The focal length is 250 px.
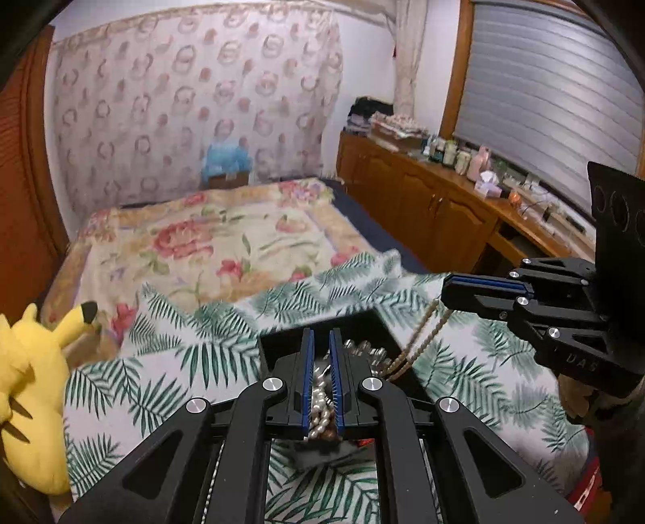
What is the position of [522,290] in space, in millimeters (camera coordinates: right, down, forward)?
(118, 9, 111)

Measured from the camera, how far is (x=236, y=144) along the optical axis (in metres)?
1.629

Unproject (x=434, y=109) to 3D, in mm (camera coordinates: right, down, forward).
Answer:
(860, -1271, 1453)

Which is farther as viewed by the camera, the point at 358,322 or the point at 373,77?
the point at 373,77

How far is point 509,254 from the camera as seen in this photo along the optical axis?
95.2 cm

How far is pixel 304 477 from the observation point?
170mm

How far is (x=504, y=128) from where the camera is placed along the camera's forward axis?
42.65 inches

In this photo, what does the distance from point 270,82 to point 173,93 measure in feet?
2.354

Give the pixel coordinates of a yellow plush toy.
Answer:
(32, 386)

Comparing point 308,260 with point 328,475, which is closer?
point 328,475

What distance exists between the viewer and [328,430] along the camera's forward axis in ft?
0.600

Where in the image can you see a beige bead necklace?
(423,338)

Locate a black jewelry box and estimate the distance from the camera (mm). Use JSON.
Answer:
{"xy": [364, 323], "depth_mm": 262}

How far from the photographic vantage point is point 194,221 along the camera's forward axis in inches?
38.09

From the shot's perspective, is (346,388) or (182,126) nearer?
(346,388)

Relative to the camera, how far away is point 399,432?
5.6 cm

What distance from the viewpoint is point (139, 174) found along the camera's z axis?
1.361m

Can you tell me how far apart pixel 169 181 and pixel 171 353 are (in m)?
1.806

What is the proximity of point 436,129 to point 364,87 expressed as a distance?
29.15 inches

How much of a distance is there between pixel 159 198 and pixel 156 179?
0.513ft

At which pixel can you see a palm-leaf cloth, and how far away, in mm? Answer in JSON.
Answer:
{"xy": [182, 363], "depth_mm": 233}

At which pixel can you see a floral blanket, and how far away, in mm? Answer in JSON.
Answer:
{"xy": [209, 238], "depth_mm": 893}

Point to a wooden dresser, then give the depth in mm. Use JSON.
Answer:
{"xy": [444, 202], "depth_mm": 1245}
